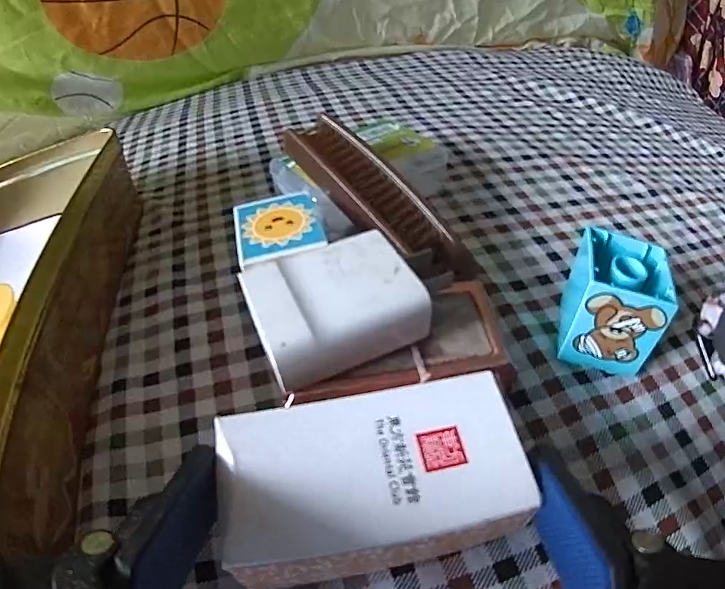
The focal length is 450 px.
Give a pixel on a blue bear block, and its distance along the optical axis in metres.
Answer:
(619, 316), 0.122 metres

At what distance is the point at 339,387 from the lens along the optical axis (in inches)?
4.91

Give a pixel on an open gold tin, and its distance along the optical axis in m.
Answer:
(42, 301), 0.121 m

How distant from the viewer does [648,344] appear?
0.407 ft

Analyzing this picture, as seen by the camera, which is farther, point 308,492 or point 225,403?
point 225,403

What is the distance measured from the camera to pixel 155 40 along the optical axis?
0.991 ft

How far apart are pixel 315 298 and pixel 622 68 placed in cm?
47.9

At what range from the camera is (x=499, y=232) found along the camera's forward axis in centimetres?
20.2

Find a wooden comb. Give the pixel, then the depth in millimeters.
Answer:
(378,192), 173 millimeters

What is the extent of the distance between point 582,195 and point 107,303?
0.247 meters

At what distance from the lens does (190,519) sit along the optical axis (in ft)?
0.275

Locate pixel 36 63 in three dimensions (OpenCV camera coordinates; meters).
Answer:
(-0.273, -0.202, 0.263)

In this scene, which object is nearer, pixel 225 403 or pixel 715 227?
pixel 225 403

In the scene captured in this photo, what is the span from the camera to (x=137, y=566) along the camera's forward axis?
61mm

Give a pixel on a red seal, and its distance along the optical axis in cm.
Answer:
(439, 449), 10.0 cm

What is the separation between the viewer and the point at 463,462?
9.8 centimetres

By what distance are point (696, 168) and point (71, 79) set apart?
51.3 centimetres

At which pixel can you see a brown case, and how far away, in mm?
[458, 338], 137 mm

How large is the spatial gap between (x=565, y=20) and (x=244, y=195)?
1.481 feet

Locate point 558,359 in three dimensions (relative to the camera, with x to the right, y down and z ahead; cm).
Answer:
(7.0, 2.2, 14.8)

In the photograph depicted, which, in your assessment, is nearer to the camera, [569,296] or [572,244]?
[569,296]

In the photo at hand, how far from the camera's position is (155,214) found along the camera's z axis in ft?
0.750

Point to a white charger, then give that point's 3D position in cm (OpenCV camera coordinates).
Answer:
(342, 309), at (-0.5, 0.4, 11.8)
